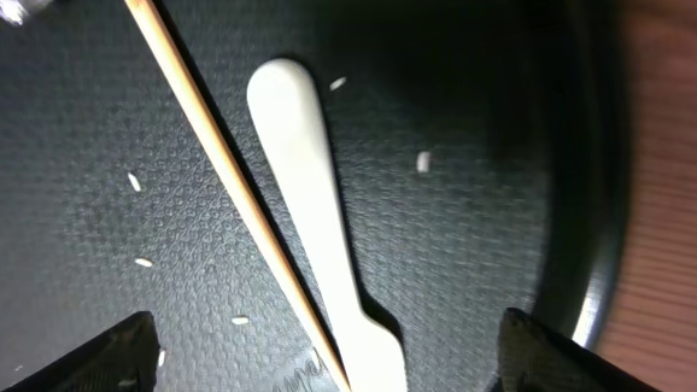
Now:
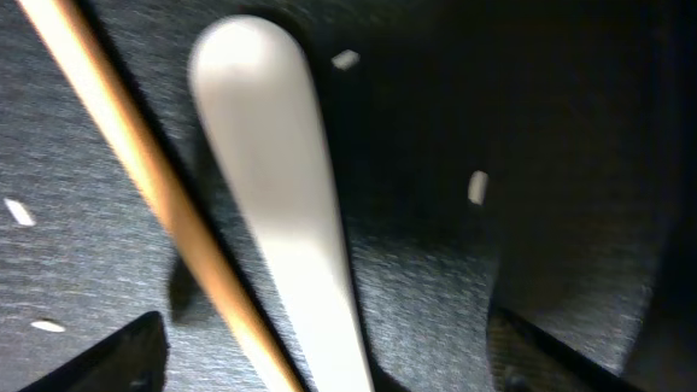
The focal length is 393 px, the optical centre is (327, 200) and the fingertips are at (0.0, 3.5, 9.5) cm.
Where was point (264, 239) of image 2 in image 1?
[288, 198]
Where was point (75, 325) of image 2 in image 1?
[160, 262]
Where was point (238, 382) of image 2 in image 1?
[269, 306]
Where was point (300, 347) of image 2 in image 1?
[312, 278]
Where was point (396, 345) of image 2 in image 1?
[377, 275]
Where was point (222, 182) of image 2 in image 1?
[261, 161]
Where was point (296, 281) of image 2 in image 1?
[309, 228]
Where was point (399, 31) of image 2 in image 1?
[368, 65]
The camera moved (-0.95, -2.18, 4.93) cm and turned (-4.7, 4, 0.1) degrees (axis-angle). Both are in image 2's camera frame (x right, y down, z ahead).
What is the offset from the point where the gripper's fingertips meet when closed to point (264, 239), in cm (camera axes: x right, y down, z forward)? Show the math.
Match in image 1: (288, 198)
Lens distortion: small
With the camera's turn undone = (288, 198) rotated by (4.7, -4, -0.1) degrees = (260, 166)
Shift in y = 166 - 239 = -73 px
Pixels from centre = 166 - 200 = -34 px
Depth = (focal length * move down - pixels from centre * move ahead) / shift = (393 * (-2.18) - (-34) * 4.93) / (-73) = (-856.74 - (-167.62)) / (-73) = -689.12 / (-73) = 9.4 cm
Right of the camera = (x - centre x) * depth / focal length = (264 - 327) * 9.4 / 393 = -1.5 cm
Down from the camera = (y - centre y) * depth / focal length = (239 - 200) * 9.4 / 393 = 0.9 cm
From the fingertips = (right, down, depth) - fingertips = (-1.5, 0.9, 9.4) - (0.0, 3.5, 9.5) = (-1.5, -2.6, -0.1) cm
Would the fingertips close on that exact spot? no
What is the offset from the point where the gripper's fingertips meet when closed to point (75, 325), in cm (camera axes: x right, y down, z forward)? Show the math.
Match in image 1: (160, 262)
Lens distortion: small
With the camera's turn undone = (160, 262) rotated by (4.7, -4, -0.1) degrees = (128, 231)
Shift in y = 231 - 325 = -94 px
Pixels from centre = 231 - 200 = 31 px
Depth = (focal length * move down - pixels from centre * move ahead) / shift = (393 * (-2.18) - 31 * 4.93) / (-94) = (-856.74 - 152.83) / (-94) = -1009.57 / (-94) = 10.7 cm
Right of the camera = (x - centre x) * depth / focal length = (75 - 327) * 10.7 / 393 = -6.9 cm
Down from the camera = (y - centre y) * depth / focal length = (325 - 200) * 10.7 / 393 = 3.4 cm
From the fingertips = (right, down, depth) - fingertips = (-6.9, 3.4, 10.7) - (0.0, 3.5, 9.5) = (-6.9, -0.1, 1.2) cm
Would the fingertips close on that exact spot? no
